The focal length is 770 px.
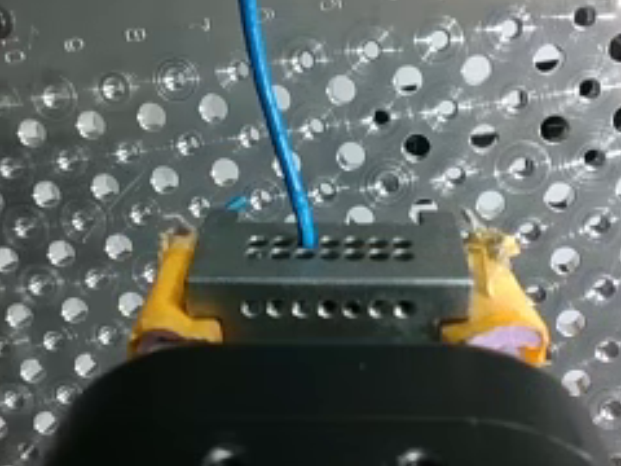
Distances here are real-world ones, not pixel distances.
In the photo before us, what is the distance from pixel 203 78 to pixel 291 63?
0.028 meters

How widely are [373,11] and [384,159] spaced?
4.4cm

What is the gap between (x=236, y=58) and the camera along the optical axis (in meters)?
0.234

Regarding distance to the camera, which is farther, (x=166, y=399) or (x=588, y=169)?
(x=588, y=169)

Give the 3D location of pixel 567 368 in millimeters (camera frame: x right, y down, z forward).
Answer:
(81, 43, 244)

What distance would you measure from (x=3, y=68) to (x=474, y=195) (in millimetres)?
152

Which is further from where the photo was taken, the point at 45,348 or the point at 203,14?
the point at 45,348

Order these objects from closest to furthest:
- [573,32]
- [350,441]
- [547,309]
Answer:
[350,441]
[573,32]
[547,309]

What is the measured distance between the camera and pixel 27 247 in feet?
0.857

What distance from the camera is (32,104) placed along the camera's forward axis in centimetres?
24.7

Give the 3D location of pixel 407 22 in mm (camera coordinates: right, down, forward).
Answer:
(28, -61, 224)

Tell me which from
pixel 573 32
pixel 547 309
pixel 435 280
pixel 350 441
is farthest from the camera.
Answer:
pixel 547 309

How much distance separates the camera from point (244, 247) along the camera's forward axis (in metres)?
0.124

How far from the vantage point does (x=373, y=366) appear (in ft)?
0.287

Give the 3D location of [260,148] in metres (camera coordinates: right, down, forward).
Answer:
(-0.016, -0.026, 0.240)

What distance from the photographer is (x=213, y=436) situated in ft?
0.257

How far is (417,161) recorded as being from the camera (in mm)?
234

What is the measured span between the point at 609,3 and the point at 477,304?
0.441 ft

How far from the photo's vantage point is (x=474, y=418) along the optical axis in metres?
0.080

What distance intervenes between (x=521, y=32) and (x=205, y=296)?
14.4cm

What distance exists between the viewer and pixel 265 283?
115mm

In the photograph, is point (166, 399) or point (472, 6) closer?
point (166, 399)

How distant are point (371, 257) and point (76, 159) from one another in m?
0.157
